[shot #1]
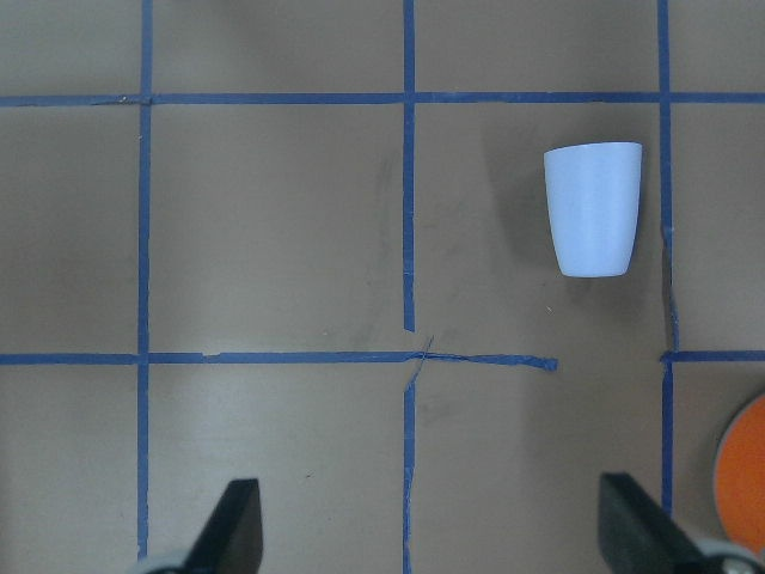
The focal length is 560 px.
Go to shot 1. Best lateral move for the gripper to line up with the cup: right.
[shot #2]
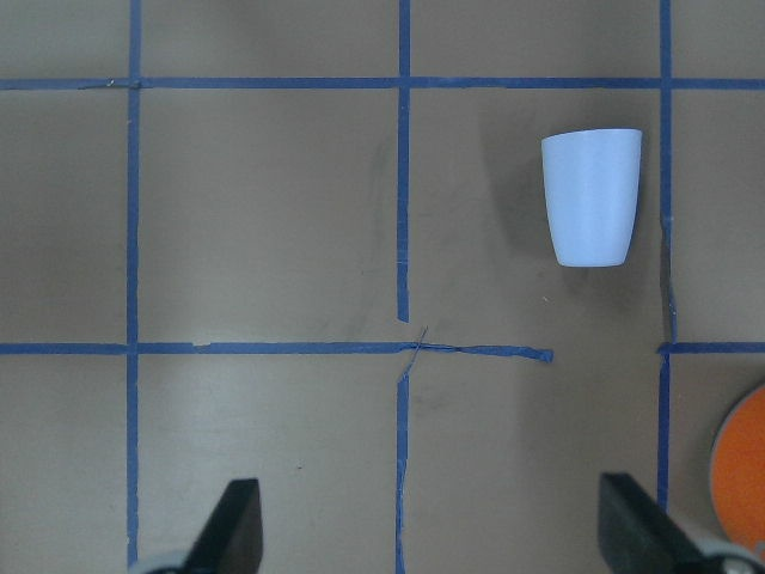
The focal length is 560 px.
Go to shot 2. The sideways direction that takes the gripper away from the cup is left.
